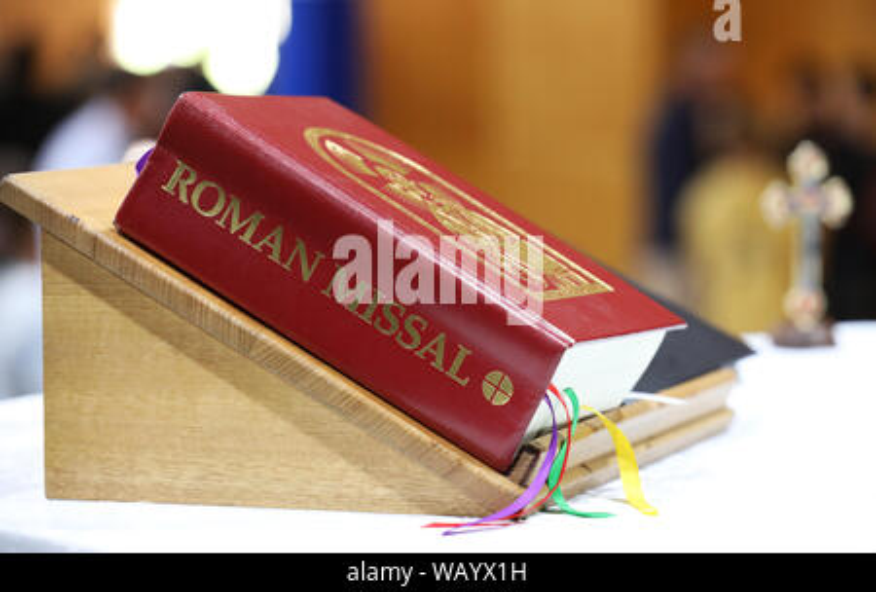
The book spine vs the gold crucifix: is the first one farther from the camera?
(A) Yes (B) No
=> (B) No
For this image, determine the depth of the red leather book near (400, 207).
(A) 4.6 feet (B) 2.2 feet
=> (A) 4.6 feet
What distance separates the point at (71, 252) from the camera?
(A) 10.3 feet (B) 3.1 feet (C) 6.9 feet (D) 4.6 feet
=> (D) 4.6 feet
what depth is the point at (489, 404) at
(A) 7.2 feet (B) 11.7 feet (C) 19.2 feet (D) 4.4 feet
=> (D) 4.4 feet
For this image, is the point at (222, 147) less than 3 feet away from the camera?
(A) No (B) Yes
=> (A) No
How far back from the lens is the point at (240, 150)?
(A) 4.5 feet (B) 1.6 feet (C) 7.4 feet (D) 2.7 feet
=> (A) 4.5 feet
